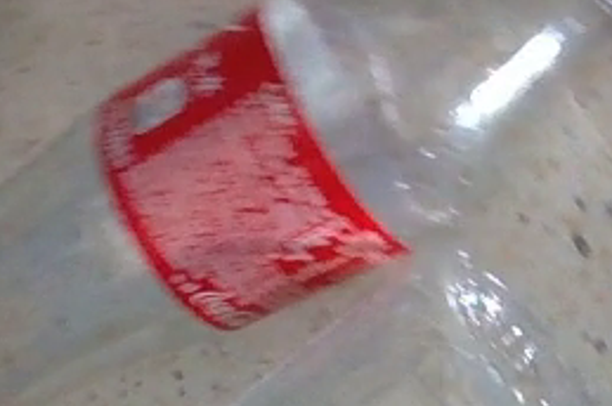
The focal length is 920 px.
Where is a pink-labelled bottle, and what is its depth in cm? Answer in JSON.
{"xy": [317, 138], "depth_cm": 17.6}
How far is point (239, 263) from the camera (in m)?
0.188
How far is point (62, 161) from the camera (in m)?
0.208
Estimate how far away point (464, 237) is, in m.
0.217
